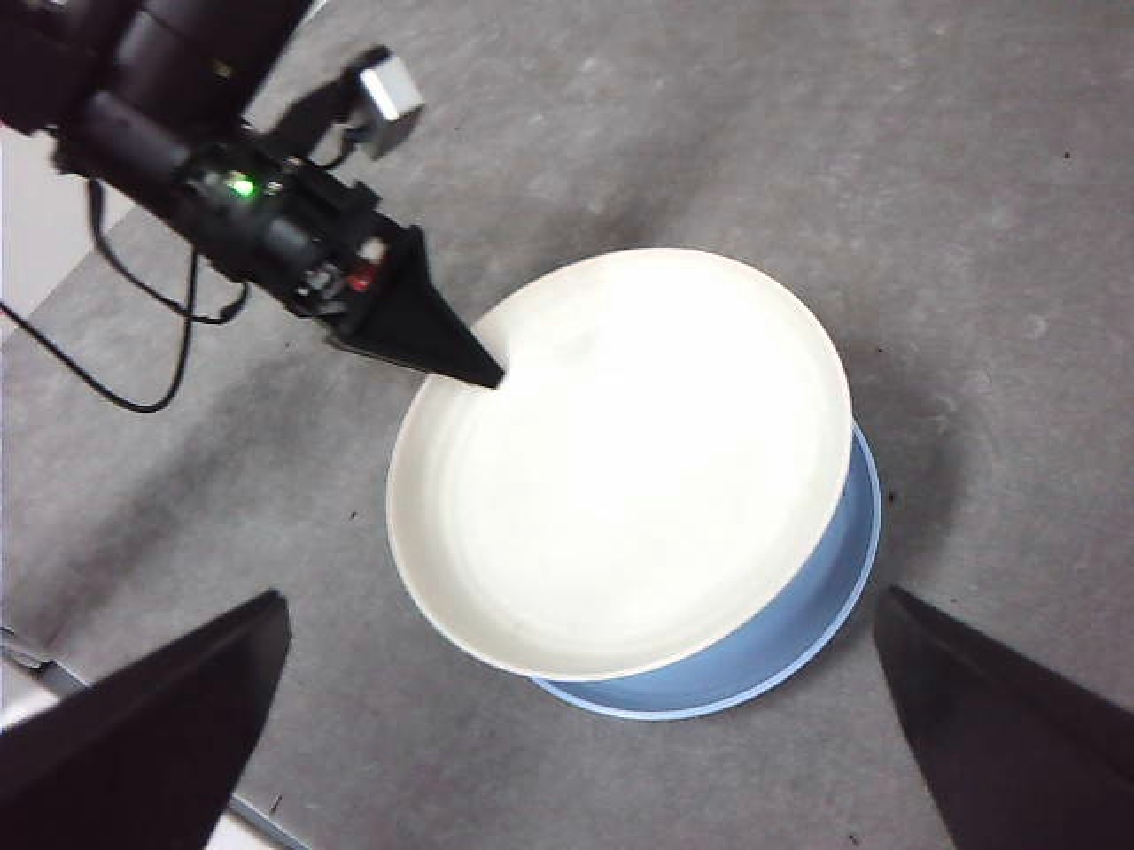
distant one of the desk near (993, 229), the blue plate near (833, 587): desk
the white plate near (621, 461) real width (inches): 7.7
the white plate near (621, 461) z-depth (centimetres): 35.9
